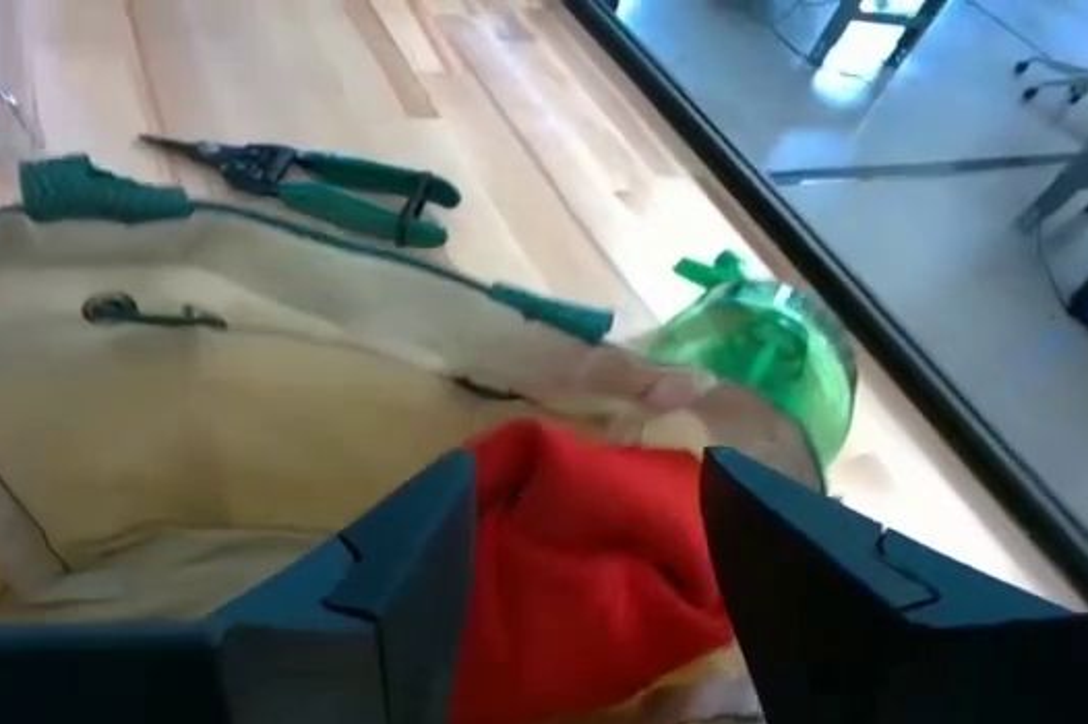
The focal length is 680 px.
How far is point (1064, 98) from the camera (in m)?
3.763
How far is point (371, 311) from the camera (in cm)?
15.2
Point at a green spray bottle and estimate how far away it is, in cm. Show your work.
Position in the image: (756, 332)
Endpoints: (694, 303), (853, 403)
Size in the image = sqrt((853 - 694)**2 + (403 - 303)**2) = 188 px
True size ~ 7.5 cm
Distance from the camera = focal length * true size / size in the image = 680 * 7.5 / 188 = 27.1 cm
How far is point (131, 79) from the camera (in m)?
0.378
